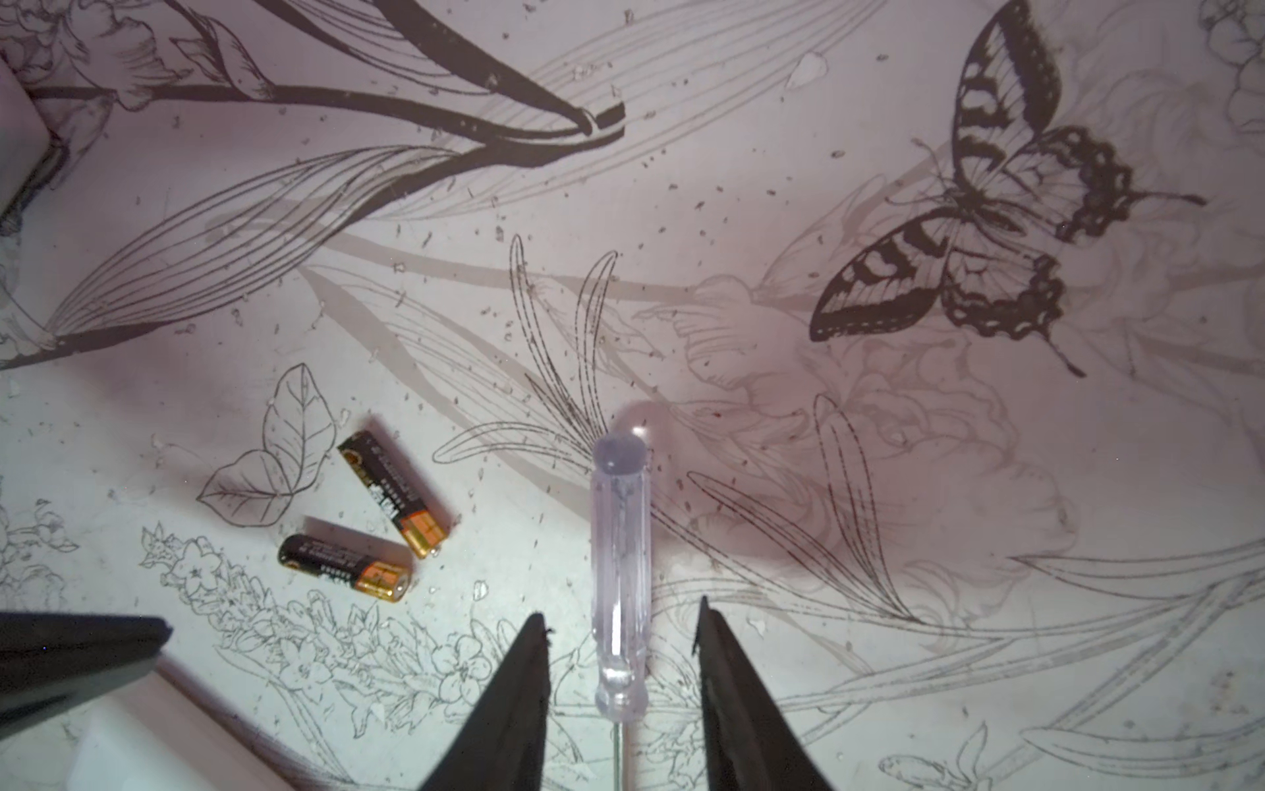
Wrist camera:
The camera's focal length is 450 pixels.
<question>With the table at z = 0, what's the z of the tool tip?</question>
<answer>~4.2 centimeters.</answer>
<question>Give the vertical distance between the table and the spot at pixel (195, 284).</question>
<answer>~0.0 centimeters.</answer>
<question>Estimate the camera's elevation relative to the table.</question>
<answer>~13.2 centimeters.</answer>
